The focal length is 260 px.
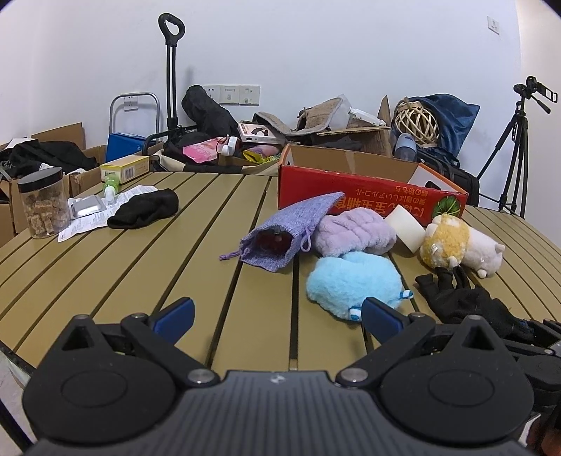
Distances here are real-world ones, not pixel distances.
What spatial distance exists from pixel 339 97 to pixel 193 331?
35.29 inches

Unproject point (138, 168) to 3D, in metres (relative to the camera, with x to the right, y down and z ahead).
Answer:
(-0.338, -0.161, 0.553)

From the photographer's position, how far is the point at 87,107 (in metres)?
1.015

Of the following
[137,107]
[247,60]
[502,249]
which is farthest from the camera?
[137,107]

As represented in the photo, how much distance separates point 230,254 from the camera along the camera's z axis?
0.948 feet

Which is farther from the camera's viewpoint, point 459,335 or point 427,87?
point 427,87

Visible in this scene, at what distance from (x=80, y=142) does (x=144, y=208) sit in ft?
4.085

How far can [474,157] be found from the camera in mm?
1042

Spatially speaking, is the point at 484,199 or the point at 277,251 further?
the point at 484,199

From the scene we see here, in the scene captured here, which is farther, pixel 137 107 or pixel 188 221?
pixel 137 107

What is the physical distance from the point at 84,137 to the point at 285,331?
154.1 cm

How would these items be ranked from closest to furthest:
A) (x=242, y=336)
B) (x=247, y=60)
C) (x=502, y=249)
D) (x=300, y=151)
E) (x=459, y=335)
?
1. (x=459, y=335)
2. (x=242, y=336)
3. (x=502, y=249)
4. (x=300, y=151)
5. (x=247, y=60)

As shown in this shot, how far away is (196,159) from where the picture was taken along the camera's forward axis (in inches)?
27.65

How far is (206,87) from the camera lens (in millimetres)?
1007

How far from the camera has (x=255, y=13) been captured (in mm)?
831

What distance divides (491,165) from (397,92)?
2.232 feet

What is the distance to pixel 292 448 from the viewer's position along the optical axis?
3.7 centimetres

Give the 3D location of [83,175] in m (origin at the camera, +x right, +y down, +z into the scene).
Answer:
(-0.552, -0.168, 0.576)

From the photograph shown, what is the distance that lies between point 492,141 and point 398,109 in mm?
642

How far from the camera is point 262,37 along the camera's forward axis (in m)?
0.891

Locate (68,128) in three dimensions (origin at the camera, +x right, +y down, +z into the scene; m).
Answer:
(-1.160, -0.589, 1.005)

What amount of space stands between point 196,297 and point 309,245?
115 millimetres

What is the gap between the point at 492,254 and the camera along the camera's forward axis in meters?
0.260
